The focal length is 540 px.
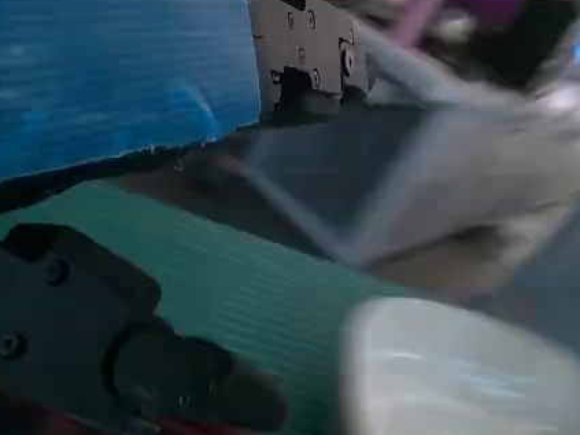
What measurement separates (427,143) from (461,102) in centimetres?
15.7

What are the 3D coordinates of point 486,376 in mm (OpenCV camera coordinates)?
(140, 114, 383)

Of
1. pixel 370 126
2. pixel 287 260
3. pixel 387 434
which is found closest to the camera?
pixel 387 434

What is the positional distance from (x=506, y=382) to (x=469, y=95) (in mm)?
1457

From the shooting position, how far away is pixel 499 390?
1.254 feet

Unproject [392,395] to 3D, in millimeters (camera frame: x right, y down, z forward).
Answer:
(66, 115, 343)

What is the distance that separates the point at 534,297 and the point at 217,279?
3.141ft

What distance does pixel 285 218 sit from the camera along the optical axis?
2.143 meters

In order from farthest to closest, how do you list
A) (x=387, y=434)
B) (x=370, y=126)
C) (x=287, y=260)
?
1. (x=370, y=126)
2. (x=287, y=260)
3. (x=387, y=434)

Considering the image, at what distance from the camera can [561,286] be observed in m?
1.098

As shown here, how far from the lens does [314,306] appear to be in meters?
0.403

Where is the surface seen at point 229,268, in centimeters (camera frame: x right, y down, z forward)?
(-4.4, 3.7, 39.1)

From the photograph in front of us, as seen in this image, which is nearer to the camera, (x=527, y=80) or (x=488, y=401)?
(x=488, y=401)

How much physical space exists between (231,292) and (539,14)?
7.005 feet

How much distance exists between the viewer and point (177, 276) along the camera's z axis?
0.354 meters

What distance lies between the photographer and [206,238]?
410 mm

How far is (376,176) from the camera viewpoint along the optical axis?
6.080ft

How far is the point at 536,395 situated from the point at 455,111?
1.419 metres

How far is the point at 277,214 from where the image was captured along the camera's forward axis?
214.4cm

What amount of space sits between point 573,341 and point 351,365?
3.260 ft

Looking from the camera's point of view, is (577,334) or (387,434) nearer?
(387,434)

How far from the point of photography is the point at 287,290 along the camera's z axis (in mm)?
403

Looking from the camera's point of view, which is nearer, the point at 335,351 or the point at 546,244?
the point at 335,351
